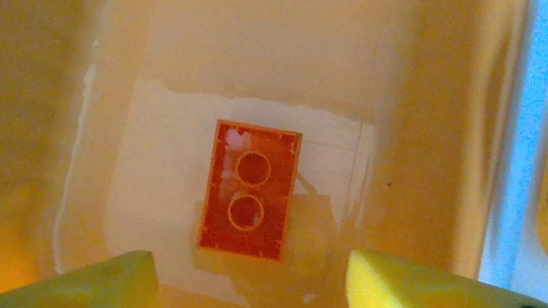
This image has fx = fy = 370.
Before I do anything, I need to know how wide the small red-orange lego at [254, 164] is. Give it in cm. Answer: 3.0 centimeters
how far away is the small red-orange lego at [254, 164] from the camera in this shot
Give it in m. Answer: 0.136 meters
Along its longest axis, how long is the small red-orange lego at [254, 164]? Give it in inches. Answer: 1.8 inches
